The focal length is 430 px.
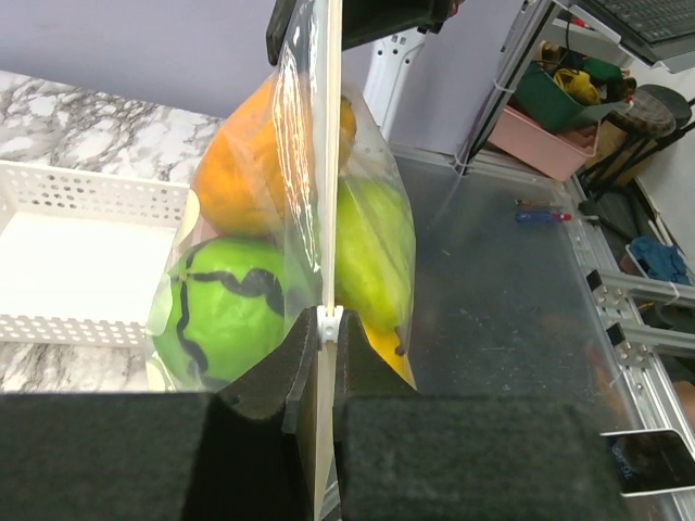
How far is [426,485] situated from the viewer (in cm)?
2.9

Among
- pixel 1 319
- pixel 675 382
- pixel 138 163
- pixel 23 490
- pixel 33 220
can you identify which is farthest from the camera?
pixel 675 382

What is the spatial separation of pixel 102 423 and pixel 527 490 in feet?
0.10

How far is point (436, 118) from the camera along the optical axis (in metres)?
0.84

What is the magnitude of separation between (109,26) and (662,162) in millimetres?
2797

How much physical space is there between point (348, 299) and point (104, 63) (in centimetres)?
79.7

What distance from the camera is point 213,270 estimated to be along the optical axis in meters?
0.19

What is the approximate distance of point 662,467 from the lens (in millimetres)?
568

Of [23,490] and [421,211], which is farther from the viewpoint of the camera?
[421,211]

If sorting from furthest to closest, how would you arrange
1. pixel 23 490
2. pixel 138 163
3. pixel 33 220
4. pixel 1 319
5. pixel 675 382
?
pixel 675 382
pixel 138 163
pixel 33 220
pixel 1 319
pixel 23 490

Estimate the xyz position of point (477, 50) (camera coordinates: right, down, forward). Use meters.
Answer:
(0.220, -0.376, 0.737)

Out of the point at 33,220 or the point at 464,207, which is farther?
the point at 464,207

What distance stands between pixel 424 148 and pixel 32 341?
736 mm

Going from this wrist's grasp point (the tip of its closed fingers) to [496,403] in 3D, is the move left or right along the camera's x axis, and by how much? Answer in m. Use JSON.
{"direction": "right", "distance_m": 0.018}

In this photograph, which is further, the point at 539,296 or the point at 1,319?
the point at 539,296

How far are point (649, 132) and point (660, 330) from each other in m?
1.32

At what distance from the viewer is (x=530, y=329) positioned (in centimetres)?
66.7

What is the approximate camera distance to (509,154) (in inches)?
37.33

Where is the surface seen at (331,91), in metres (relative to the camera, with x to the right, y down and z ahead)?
(-0.006, -0.056, 0.137)

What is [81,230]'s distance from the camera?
57.4 centimetres

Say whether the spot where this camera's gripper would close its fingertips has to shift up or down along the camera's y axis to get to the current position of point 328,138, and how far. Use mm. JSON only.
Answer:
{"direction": "up", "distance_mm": 61}

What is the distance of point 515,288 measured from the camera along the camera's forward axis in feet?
2.34

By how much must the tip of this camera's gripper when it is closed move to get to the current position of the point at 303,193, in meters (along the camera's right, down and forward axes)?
(-0.011, -0.045, 0.007)

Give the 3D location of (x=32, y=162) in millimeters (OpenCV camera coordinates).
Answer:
(-475, -154, 626)

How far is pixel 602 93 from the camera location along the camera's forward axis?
89.9 centimetres

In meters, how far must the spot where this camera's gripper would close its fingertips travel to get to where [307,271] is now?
0.02

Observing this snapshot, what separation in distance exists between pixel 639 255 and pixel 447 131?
179.3cm
